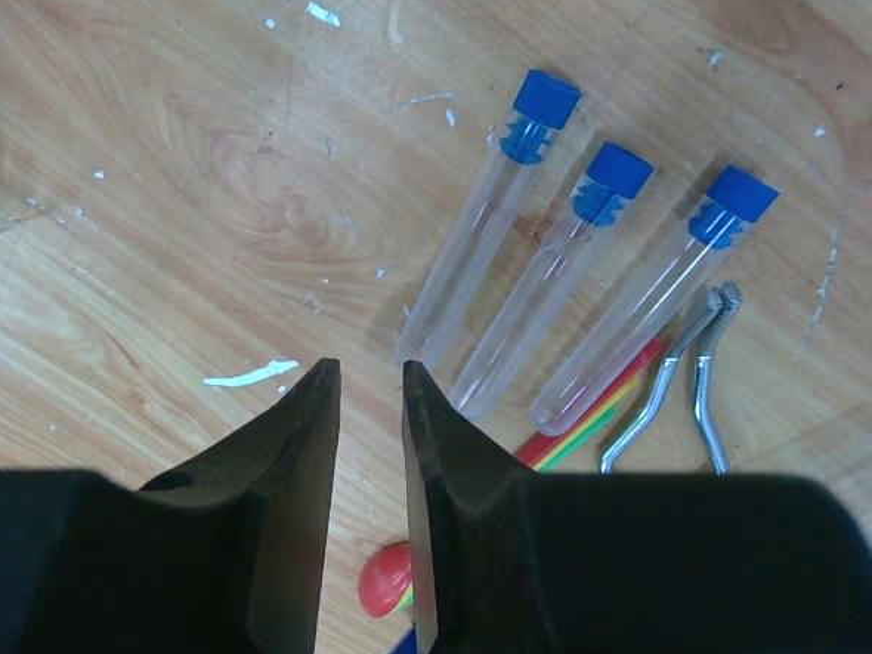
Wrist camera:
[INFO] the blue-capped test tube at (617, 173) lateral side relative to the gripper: Right.
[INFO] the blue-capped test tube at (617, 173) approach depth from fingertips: 2.3 cm.
